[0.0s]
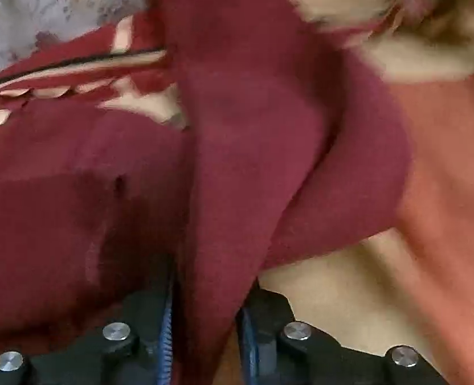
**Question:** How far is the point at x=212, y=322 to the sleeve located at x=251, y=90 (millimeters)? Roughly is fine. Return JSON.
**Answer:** {"result_mm": 136}

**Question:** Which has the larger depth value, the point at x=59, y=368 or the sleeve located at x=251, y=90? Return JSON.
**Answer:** {"result": "sleeve located at x=251, y=90"}

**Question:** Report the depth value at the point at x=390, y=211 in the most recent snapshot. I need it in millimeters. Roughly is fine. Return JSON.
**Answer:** {"result_mm": 122}

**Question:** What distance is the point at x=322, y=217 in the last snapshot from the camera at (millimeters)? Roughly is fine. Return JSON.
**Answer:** {"result_mm": 116}

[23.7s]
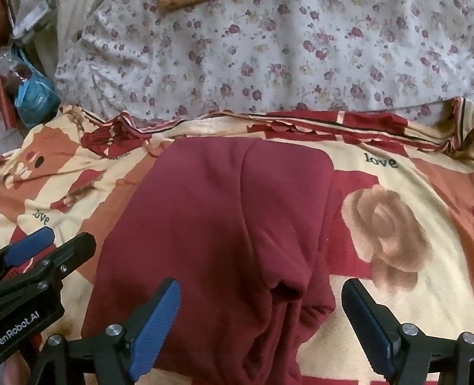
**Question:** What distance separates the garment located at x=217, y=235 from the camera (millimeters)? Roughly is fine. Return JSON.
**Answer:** {"result_mm": 166}

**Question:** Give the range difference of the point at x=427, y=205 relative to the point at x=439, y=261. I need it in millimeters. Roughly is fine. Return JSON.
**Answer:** {"result_mm": 57}

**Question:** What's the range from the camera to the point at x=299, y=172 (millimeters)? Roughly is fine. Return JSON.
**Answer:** {"result_mm": 191}

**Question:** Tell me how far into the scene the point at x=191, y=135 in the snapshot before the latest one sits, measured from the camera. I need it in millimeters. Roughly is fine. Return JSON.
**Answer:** {"result_mm": 180}

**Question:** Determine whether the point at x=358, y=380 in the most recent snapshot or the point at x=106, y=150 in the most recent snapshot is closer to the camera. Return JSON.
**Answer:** {"result": "point at x=358, y=380 in the most recent snapshot"}

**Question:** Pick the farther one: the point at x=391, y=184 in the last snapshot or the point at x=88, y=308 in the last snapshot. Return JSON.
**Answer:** {"result": "point at x=391, y=184 in the last snapshot"}

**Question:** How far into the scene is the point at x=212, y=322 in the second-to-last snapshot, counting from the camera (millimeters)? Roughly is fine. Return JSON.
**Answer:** {"result_mm": 95}

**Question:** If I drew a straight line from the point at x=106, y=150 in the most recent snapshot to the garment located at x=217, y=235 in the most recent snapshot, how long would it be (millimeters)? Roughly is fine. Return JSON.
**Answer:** {"result_mm": 468}

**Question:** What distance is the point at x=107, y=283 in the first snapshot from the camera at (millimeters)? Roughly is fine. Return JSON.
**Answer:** {"result_mm": 125}

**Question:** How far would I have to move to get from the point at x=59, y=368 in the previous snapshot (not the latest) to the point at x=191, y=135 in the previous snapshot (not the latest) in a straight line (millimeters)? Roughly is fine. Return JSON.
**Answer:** {"result_mm": 136}

